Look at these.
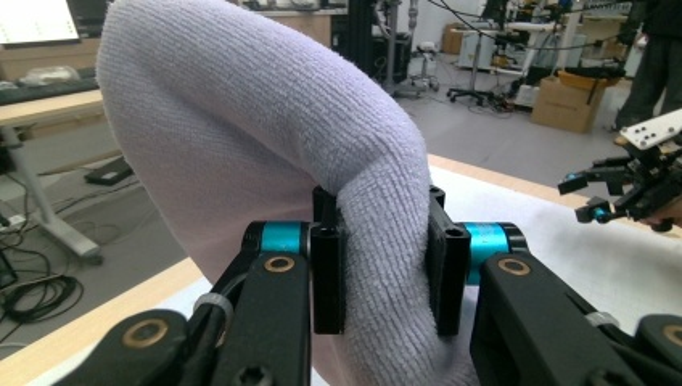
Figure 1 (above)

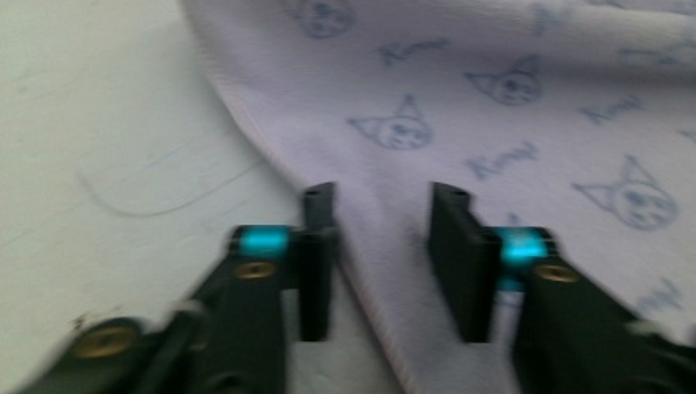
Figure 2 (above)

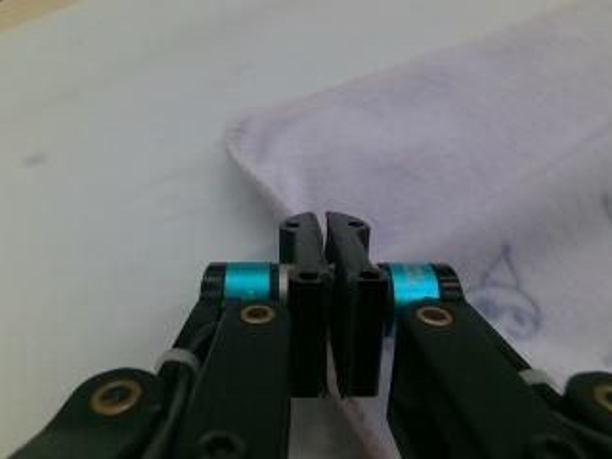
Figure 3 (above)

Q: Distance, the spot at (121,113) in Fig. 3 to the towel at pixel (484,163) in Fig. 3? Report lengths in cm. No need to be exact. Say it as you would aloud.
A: Thirteen centimetres
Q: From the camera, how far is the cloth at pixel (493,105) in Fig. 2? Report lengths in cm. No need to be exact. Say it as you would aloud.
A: Thirteen centimetres
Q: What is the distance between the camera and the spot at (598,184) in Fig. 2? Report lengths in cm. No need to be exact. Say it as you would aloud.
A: Eleven centimetres
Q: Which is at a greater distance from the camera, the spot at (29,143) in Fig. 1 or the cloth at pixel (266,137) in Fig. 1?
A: The spot at (29,143) in Fig. 1
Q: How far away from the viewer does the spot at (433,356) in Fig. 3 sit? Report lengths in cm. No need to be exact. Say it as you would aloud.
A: Six centimetres
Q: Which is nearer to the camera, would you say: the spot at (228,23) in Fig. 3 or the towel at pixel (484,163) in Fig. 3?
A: The towel at pixel (484,163) in Fig. 3
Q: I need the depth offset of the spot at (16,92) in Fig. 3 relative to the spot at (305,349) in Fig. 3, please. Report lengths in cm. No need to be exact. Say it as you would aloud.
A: Nine centimetres
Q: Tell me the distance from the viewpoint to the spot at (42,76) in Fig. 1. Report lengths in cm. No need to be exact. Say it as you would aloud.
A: One hundred thirty-four centimetres
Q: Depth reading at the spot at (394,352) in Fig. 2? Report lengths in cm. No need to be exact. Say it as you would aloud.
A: Eight centimetres
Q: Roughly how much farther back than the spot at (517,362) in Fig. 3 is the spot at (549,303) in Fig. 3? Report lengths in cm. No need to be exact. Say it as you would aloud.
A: Three centimetres
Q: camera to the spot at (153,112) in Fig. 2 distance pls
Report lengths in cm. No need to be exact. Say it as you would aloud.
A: Fourteen centimetres
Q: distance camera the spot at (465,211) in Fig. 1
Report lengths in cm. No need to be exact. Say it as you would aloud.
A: Sixty-one centimetres
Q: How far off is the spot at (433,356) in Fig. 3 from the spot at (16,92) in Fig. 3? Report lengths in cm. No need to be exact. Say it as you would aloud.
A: Nineteen centimetres
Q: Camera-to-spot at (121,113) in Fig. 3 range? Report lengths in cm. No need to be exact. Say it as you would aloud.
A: Fifteen centimetres
